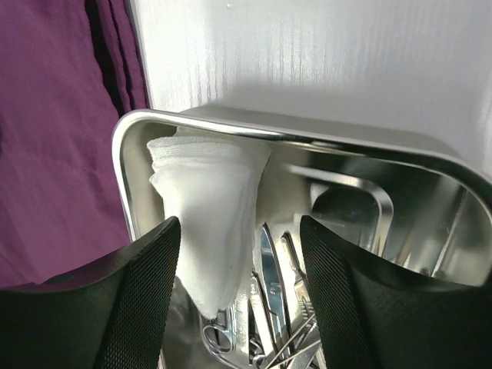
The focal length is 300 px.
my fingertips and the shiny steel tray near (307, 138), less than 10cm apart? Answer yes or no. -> Yes
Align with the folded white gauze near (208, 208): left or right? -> left
